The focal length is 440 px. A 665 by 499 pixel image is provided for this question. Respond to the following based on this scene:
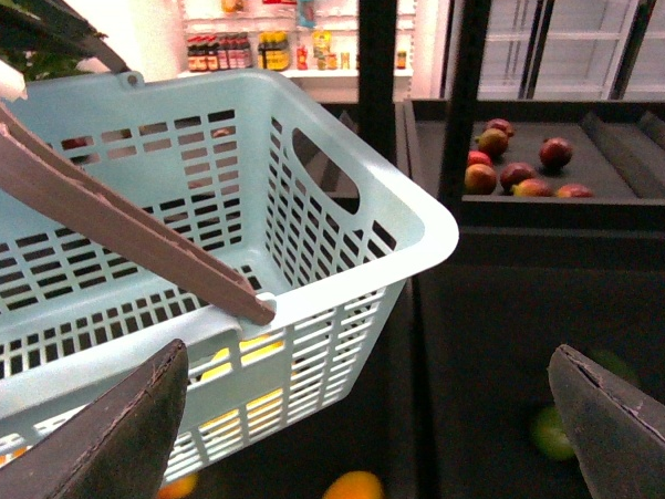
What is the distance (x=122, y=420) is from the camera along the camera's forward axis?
72 millimetres

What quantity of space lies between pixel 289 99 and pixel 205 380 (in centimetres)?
24.1

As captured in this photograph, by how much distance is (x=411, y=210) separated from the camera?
0.833 feet

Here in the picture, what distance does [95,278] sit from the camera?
16.91 inches

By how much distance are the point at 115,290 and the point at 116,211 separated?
34.3 centimetres

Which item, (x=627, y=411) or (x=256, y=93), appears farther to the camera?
(x=256, y=93)

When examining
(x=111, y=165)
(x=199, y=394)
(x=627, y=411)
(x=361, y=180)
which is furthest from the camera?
(x=111, y=165)

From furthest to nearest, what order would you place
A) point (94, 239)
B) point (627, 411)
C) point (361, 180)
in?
point (361, 180), point (94, 239), point (627, 411)

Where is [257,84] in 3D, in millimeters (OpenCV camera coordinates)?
(-67, -147, 394)

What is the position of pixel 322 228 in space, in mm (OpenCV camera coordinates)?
(-8, -17, 352)

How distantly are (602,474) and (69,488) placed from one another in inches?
3.62

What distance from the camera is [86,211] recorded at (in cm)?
12.5

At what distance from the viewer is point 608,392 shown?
0.265 ft

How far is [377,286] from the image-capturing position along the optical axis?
0.21m

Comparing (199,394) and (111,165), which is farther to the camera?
(111,165)

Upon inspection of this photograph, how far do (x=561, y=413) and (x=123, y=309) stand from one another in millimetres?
421

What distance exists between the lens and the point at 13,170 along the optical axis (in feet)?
0.37

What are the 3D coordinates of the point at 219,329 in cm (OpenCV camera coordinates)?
(-4.4, 3.1, 17.3)

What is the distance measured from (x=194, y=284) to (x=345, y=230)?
18.2 cm

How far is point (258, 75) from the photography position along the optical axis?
39.2 cm

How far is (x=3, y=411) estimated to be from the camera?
5.71 inches

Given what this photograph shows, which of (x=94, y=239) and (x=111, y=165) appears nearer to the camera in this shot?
(x=94, y=239)

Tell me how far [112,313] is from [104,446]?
40.0 centimetres
